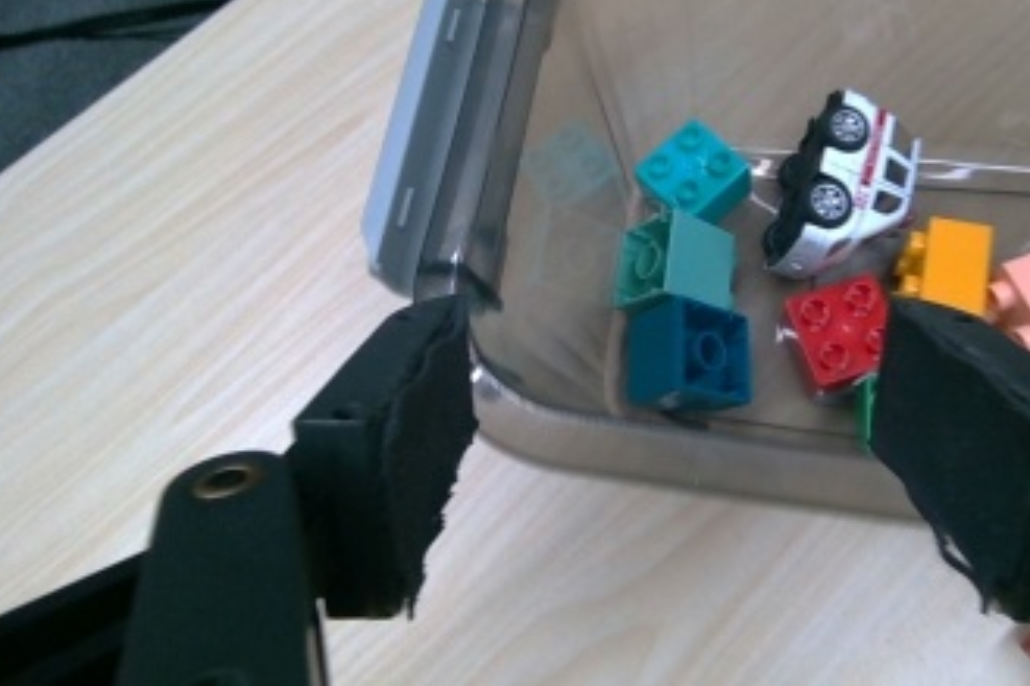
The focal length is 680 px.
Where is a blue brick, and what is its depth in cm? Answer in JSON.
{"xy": [693, 176], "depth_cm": 25.2}
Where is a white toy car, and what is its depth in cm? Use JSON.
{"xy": [849, 176], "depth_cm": 21.9}
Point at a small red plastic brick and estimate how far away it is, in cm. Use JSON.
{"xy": [834, 317], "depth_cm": 22.7}
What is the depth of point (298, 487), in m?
0.069
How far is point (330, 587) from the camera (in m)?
0.072
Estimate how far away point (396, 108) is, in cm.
16.3
